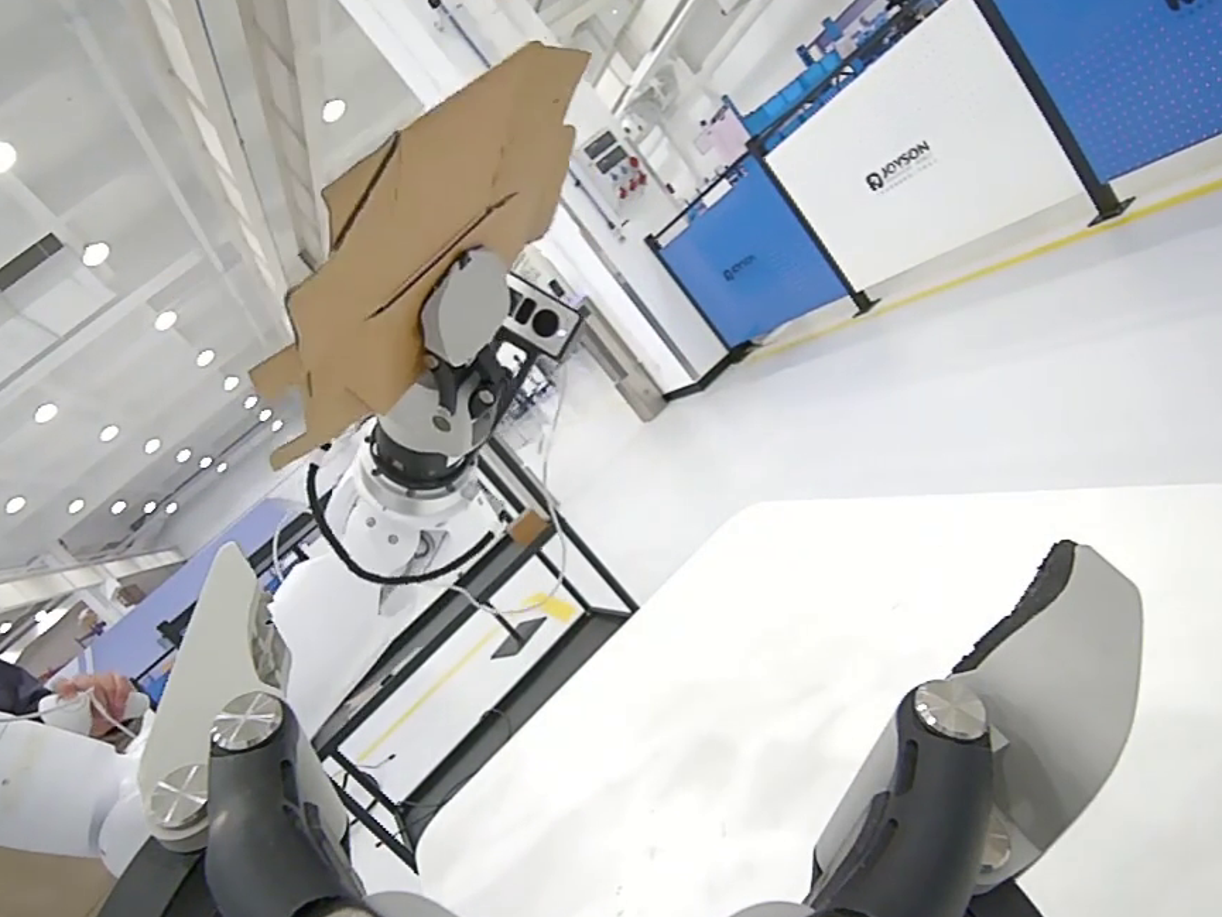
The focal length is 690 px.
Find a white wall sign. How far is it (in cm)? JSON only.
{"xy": [934, 151], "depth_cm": 267.9}
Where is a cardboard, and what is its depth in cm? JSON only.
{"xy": [475, 173], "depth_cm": 26.6}
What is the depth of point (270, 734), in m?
0.084
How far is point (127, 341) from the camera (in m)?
4.907
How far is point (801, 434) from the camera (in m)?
2.920
